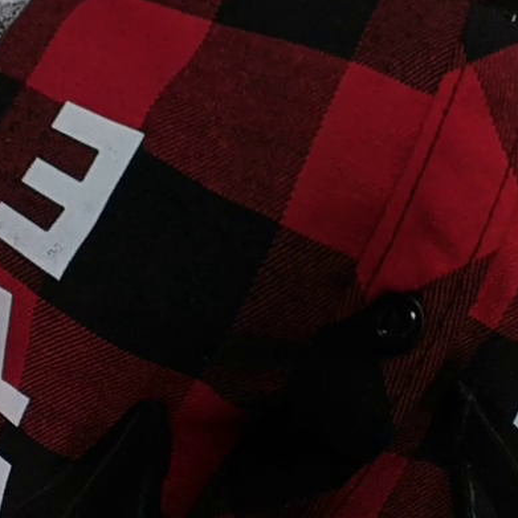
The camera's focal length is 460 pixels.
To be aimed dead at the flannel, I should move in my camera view up.
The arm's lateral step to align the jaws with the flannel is 0.1 centimeters to the left.
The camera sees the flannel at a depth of 8.7 centimeters.
